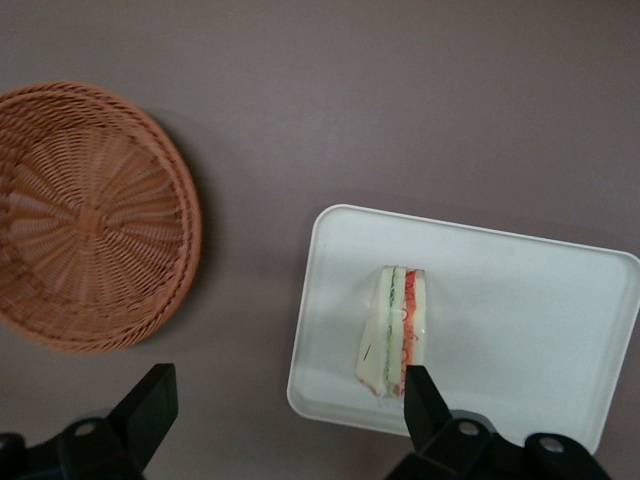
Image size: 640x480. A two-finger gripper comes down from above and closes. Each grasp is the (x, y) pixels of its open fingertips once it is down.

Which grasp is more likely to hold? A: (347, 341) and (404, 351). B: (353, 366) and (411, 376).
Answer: B

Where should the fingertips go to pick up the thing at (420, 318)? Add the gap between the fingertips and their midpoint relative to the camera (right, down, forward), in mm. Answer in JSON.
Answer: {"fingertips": [[351, 357], [416, 384]], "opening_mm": 71, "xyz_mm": [62, 127, 391]}

